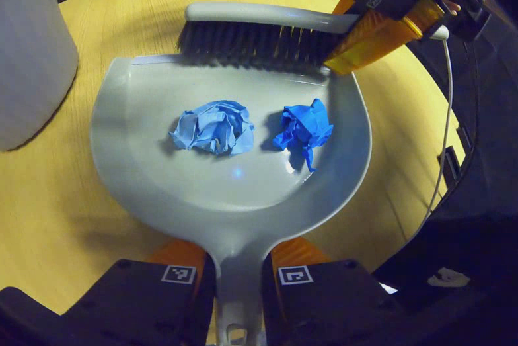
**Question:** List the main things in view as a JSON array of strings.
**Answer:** ["dustpan", "brush", "light blue crumpled wad", "darker blue crumpled wad", "grey rounded container", "table", "black and orange grippers", "cable"]

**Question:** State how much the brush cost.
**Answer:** I can't tell what the brush cost from a photo.

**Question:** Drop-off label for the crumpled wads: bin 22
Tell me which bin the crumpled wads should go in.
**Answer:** The crumpled wads should go in bin 22.

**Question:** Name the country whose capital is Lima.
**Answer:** Peru

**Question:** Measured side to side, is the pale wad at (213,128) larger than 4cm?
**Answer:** yes

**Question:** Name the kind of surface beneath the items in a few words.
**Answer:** A light wooden tabletop

